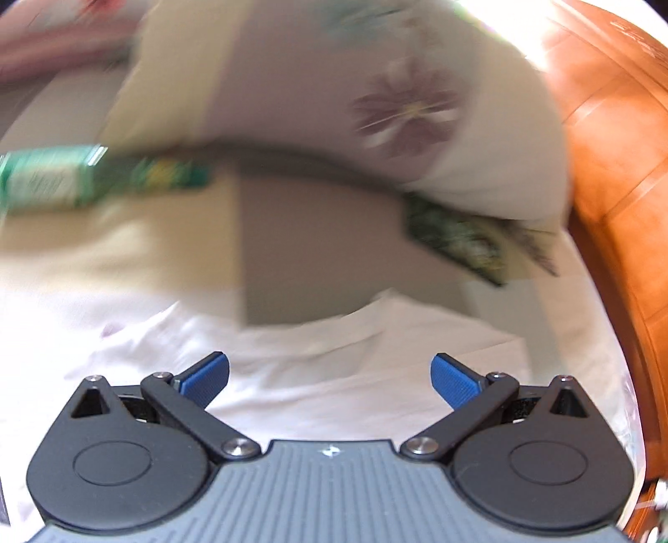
In this picture, how far from the camera is point column 490, row 185, in centimetres?
34.1 cm
What's the length of the vector from point column 180, row 81 to point column 490, row 185, in centimetres?
36.3 cm
Let me know the depth of point column 198, row 291. (in centimetres)
21.4 cm
How far apart, point to point, are point column 358, row 138 and point column 157, row 57, in centimetres?
21.4 cm
Can you tell how far point column 388, row 340 is from the camera, in centimetres?
24.5 cm
So how far away from us is point column 180, row 81 in this picture, in centimetres?
20.8 cm
Point column 358, row 138 vs point column 289, row 476: is the first one nearer the camera?
No
From point column 388, row 340, how far is point column 289, row 476, in centimetres?
20.4 cm
